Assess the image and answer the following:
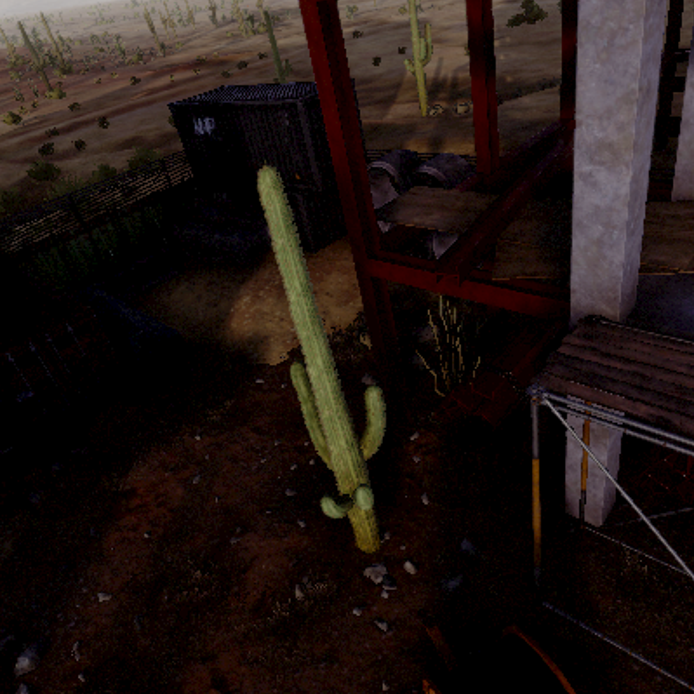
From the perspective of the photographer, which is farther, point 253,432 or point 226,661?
point 253,432

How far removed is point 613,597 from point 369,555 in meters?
3.69

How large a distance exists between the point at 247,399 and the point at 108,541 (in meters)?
4.14

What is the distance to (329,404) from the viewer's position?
7.43 m

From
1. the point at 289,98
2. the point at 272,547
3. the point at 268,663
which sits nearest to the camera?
the point at 268,663

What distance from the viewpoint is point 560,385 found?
221 inches

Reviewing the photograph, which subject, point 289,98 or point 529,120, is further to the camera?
point 529,120

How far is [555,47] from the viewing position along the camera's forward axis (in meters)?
56.7

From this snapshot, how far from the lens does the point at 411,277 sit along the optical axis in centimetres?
868

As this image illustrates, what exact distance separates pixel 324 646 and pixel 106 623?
3.64 meters

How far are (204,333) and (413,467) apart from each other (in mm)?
8159

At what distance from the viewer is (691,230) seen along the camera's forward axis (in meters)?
7.71

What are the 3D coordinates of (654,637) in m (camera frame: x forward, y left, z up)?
(7.19, -4.11, -3.85)

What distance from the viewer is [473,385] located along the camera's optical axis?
10410 millimetres

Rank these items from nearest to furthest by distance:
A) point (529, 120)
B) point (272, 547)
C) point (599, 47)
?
point (599, 47), point (272, 547), point (529, 120)

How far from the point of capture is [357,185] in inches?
345

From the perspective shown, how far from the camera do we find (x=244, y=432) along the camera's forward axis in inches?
486

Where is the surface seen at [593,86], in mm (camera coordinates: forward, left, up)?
(5271, -2446, 2577)

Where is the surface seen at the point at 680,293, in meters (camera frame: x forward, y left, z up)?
(6.89, -4.34, 0.71)

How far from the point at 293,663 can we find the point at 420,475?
148 inches

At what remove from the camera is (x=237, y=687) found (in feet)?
25.8

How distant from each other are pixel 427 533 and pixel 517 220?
546 cm

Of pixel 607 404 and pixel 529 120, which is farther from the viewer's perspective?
pixel 529 120
